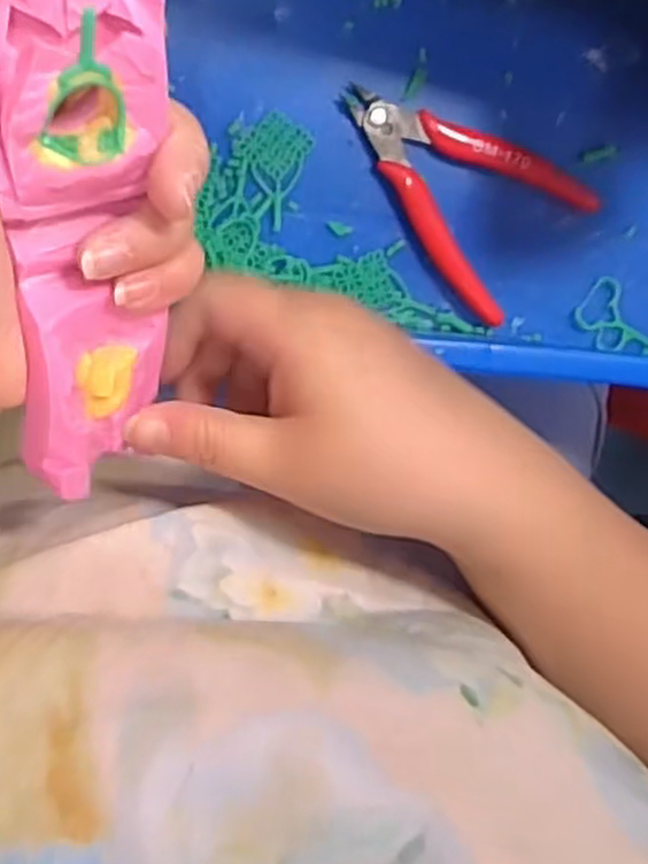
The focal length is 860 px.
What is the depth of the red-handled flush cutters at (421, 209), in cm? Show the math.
Endpoints: (349, 86), (500, 326)
Real span ≈ 12.8 cm
Span in the image = √((500 - 349)² + (326 - 86)²) = 284 px
Depth = focal length · real span / span in the image = 860 · 12.8 / 284 = 38.8 cm
